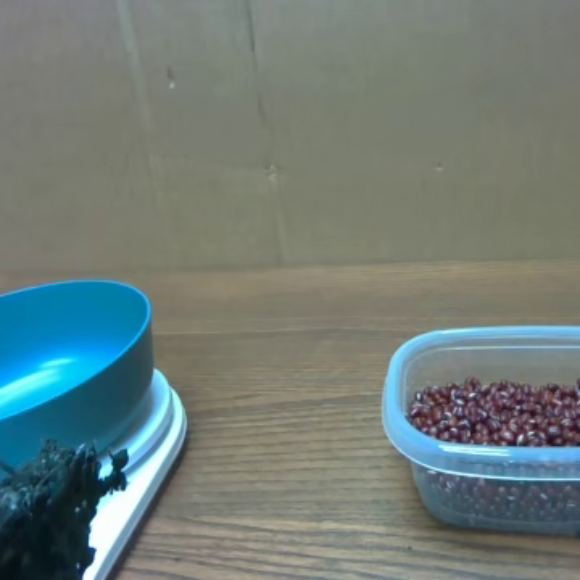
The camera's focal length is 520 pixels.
<question>Along the line the hand is pointing, how far ahead of the fingertips does the blue bowl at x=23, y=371 lie (mm)? Leave out the unit.</question>
<answer>249</answer>
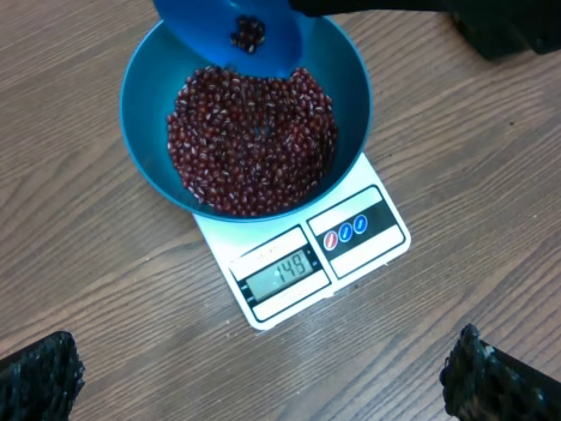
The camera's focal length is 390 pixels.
<question>Along the line the hand is pointing, how far ahead of the fingertips does the blue bowl at x=166, y=61 lie (mm)? Leave out the unit.</question>
<answer>243</answer>
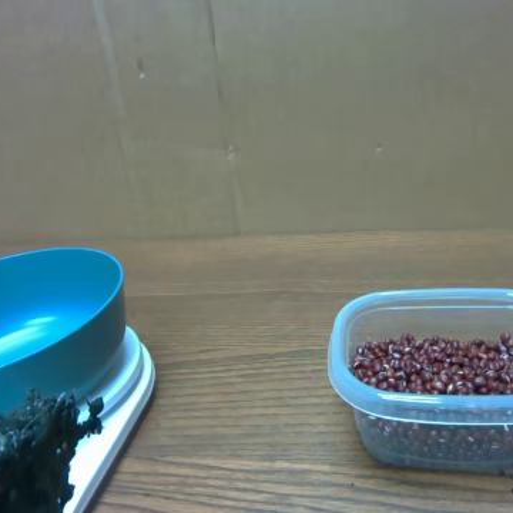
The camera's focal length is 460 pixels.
<question>Along the line the hand is pointing, how far ahead of the fingertips does the white scale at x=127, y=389 lie (mm)? Leave out the unit.</question>
<answer>189</answer>
